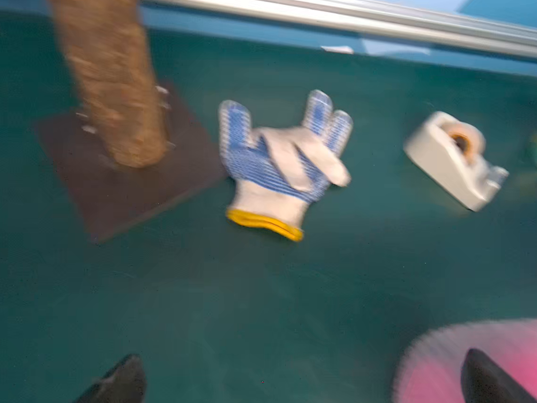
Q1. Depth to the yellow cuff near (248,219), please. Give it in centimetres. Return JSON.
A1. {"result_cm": 30.1}

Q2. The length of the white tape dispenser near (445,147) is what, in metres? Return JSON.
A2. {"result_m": 0.111}

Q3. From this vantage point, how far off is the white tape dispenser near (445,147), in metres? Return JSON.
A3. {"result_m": 0.373}

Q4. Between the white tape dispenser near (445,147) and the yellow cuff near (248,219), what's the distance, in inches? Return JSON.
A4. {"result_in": 9.5}

